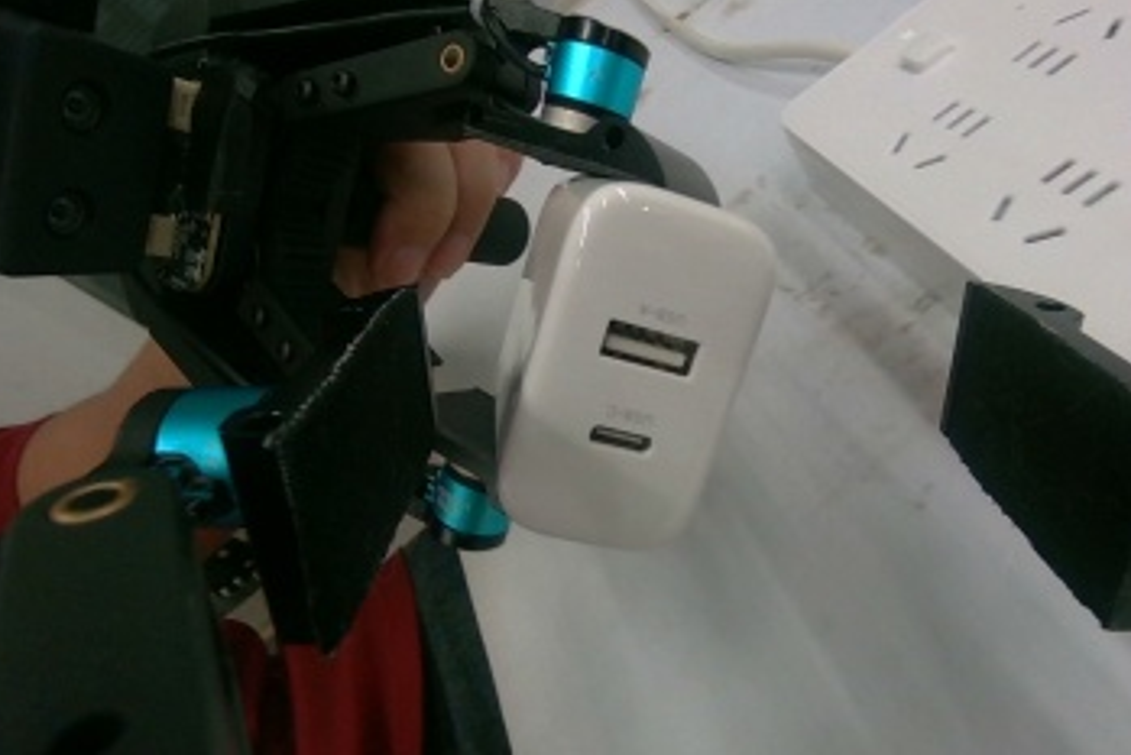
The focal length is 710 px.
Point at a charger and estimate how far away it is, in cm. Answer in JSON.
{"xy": [636, 367], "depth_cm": 9.6}
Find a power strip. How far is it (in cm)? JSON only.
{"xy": [1116, 124], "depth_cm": 15.8}
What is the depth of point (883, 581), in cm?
15.7
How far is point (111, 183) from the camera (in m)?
0.139
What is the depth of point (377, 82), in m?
0.129
